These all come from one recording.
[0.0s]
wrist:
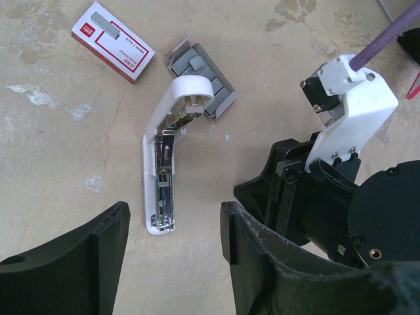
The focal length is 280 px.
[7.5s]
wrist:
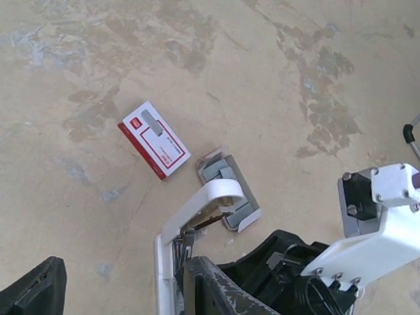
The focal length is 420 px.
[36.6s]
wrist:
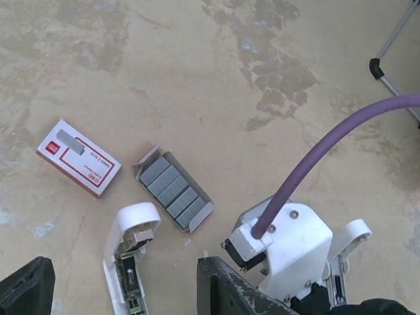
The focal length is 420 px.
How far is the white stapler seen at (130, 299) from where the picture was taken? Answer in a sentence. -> The camera is 35.8 centimeters from the white stapler seen at (130, 299).
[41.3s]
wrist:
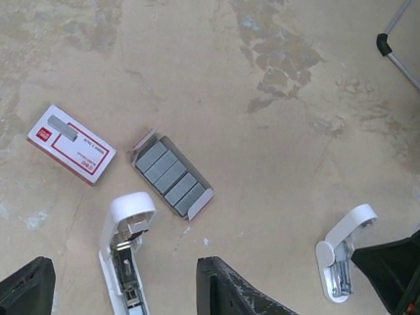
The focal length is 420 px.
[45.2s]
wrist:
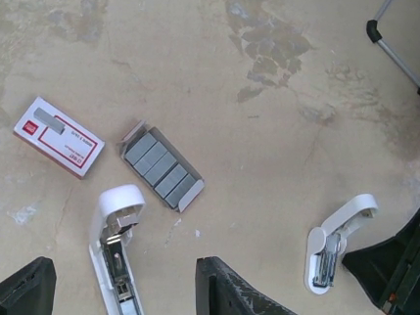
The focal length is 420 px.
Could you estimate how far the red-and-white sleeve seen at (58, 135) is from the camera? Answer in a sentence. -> Its depth is about 35.1 centimeters.
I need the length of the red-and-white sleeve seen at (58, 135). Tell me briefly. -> close to 6.9 centimeters
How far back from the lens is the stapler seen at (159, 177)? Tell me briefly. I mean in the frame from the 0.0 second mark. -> Somewhere near 26.7 centimeters.
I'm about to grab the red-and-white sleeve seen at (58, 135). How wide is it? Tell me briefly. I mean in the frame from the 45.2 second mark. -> Approximately 3.7 centimeters.
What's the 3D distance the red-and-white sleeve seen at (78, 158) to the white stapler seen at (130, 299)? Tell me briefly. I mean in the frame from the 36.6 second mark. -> 13.2 centimeters
